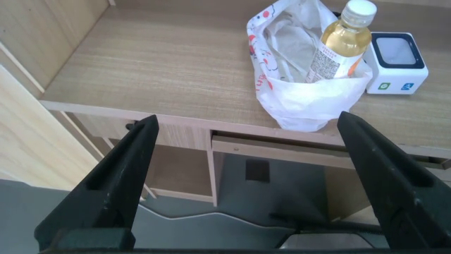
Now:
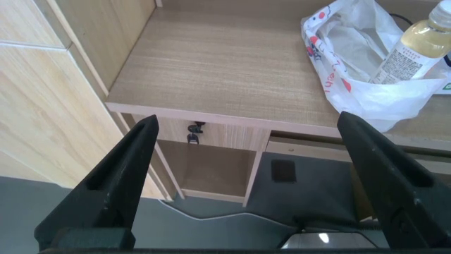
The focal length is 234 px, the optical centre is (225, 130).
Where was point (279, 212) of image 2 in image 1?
[250, 212]
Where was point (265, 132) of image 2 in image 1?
[204, 131]
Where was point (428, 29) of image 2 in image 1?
[342, 29]
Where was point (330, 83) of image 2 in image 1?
[261, 82]
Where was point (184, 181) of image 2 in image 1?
[154, 181]
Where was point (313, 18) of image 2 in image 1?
[258, 17]
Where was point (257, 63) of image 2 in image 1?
[199, 62]
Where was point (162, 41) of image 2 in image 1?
[108, 40]
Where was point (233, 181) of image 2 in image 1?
[200, 181]
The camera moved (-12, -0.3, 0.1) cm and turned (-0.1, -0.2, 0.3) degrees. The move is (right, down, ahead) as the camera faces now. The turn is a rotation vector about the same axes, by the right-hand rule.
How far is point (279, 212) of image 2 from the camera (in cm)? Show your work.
In image 1: (250, 212)
Lens distortion: small
With the camera's turn undone = (250, 212) rotated by (0.1, 0.2, -0.3) degrees = (251, 211)
Shift in x = 251 − 279 = -28 px
Pixels from centre = 251 − 225 = 26 px
Depth = (focal length × move right − pixels from centre × move ahead) / shift = (234 × (-12) − 26 × 0.1) / (-28) = (-2808 − 2.6) / (-28) = -2810.6 / (-28) = 100.4 cm
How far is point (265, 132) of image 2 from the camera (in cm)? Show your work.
In image 1: (204, 131)
Lens distortion: small
With the camera's turn undone = (204, 131) rotated by (0.1, 0.2, -0.3) degrees = (205, 131)
Shift in x = 205 − 265 = -60 px
Pixels from centre = 205 − 225 = -20 px
Depth = (focal length × move right − pixels from centre × move ahead) / shift = (234 × (-12) − (-20) × 0.1) / (-60) = (-2808 − (-2)) / (-60) = -2806 / (-60) = 46.8 cm
